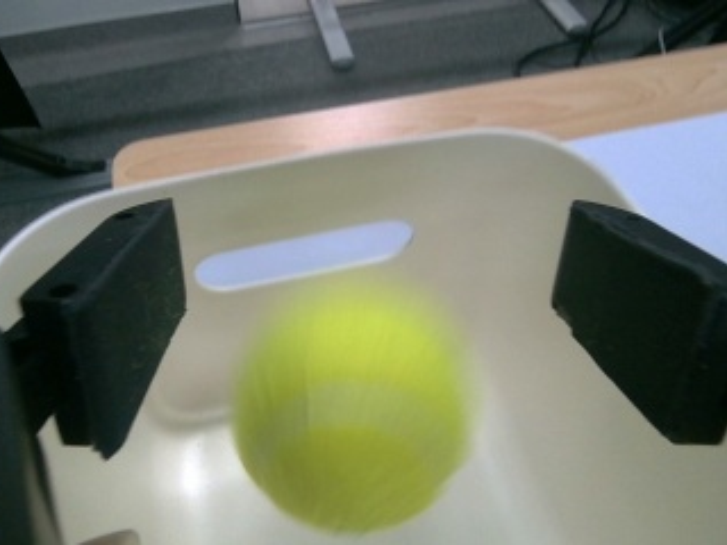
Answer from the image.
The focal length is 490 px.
Query: At what distance from the camera does the surface at (650, 484) appear? Use inches. Roughly is fine. Leave out the unit.
Result: 6
Query: Depth to the surface at (73, 393), please. Use inches. Roughly is fine. Leave out the unit.
Result: 3
Query: Guess how far the surface at (510, 35) is from the lens. Use inches. Roughly is fine. Leave out the unit.
Result: 65
Query: Camera distance of the surface at (537, 71)? Use inches. Roughly is fine. Leave out the unit.
Result: 60
Query: Of the two, the surface at (248, 39) and the surface at (532, 101), which is closest to the camera?
Result: surface at (532, 101)
